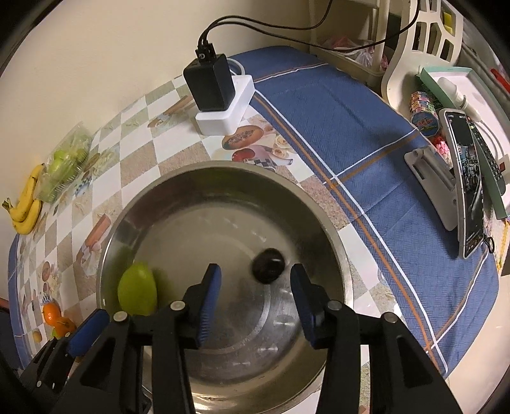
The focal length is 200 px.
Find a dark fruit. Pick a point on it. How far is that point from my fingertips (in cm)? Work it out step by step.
Where the fingertips would meet: at (255, 272), depth ≈ 12.9 cm
Dark fruit: at (268, 266), depth ≈ 15.3 cm
Ahead = object depth - fingertip depth = 15.3 - 12.9 = 2.4 cm
Right of the fingertips ≈ 1.0 cm
Down from the fingertips ≈ 0.1 cm
Distance = sqrt(ahead^2 + right^2 + down^2) = sqrt(2.4^2 + 1.0^2 + 0.1^2) = 2.6 cm
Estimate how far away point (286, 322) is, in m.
0.145
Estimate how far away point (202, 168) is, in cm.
17.5
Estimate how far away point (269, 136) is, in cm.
21.8
